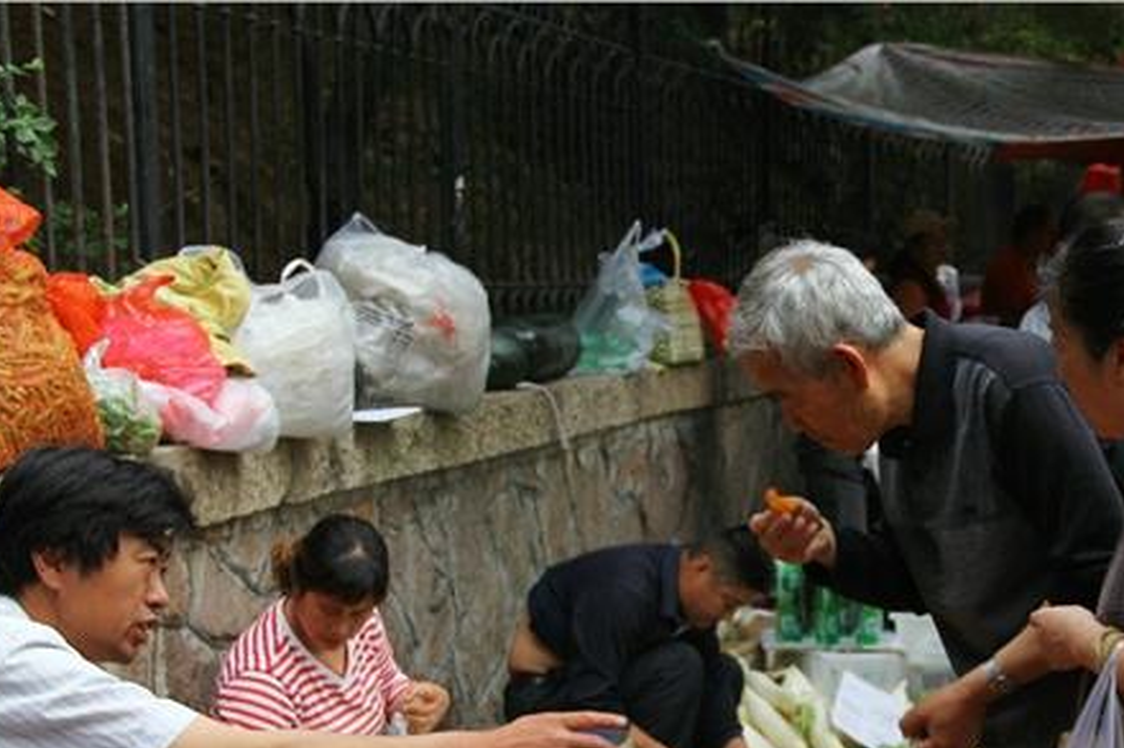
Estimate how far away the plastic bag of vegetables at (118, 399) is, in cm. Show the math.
Edge pixels: (100, 343), (131, 455)
True span ~ 26.0 cm
Span in pixels = sqrt((131 - 100)**2 + (455 - 343)**2) = 116 px
Focal length ~ 2170 px
Depth = focal length * true span / span in pixels = 2170 * 26.0 / 116 = 486.4 cm
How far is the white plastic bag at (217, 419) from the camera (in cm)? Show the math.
Edge pixels: (158, 419), (279, 414)
True span ~ 29.3 cm
Span in pixels = sqrt((279 - 158)**2 + (419 - 414)**2) = 121 px
Depth = focal length * true span / span in pixels = 2170 * 29.3 / 121 = 525.5 cm
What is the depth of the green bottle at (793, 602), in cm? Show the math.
Edge pixels: (792, 564), (788, 643)
True span ~ 32.8 cm
Span in pixels = sqrt((792 - 788)**2 + (643 - 564)**2) = 79 px
Depth = focal length * true span / span in pixels = 2170 * 32.8 / 79 = 901.0 cm
